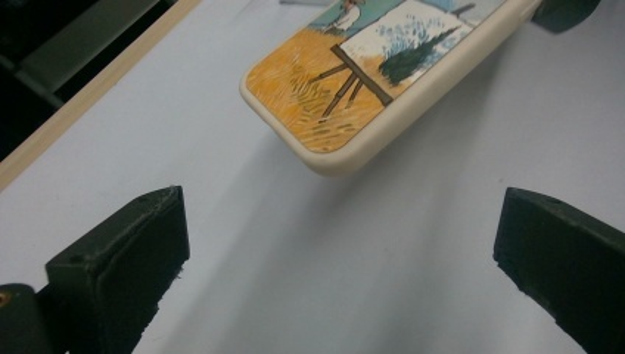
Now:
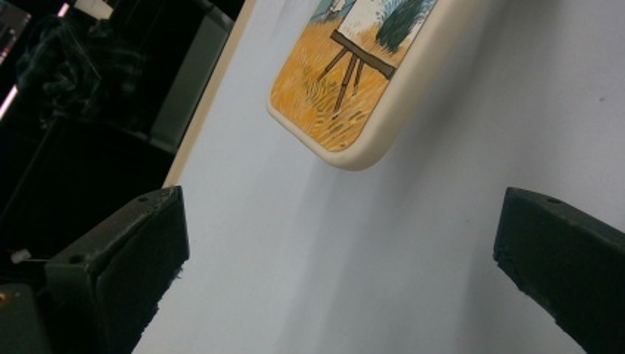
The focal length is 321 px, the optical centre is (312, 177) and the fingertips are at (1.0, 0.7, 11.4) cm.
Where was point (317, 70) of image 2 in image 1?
[310, 73]
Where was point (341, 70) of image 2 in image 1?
[338, 82]
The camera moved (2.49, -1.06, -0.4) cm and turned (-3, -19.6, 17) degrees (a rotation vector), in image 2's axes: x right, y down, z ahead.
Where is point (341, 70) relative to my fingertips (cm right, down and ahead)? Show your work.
Same point in image 1: (338, 82)
Lens distortion: small
Corrected for the turn = (338, 82) rotated by (3, 19.6, -17) degrees = (420, 34)
Shift in x = 420 - 341 = 79 px
Pixels from centre = 420 - 312 = 108 px
Depth = (focal length * move right - pixels from centre * move ahead) / shift = (321 * 2.49 - 108 * (-0.4)) / 79 = (799.29 - (-43.2)) / 79 = 842.49 / 79 = 10.7 cm
Right of the camera = (x - centre x) * depth / focal length = (341 - 312) * 10.7 / 321 = 1.0 cm
Down from the camera = (y - centre y) * depth / focal length = (70 - 177) * 10.7 / 321 = -3.6 cm
Offset = (right, down, depth) - fingertips = (1.0, -3.6, 10.7) - (1.0, 0.7, 11.4) = (0.0, -4.3, -0.7) cm
Would closing now pinch that exact spot? no
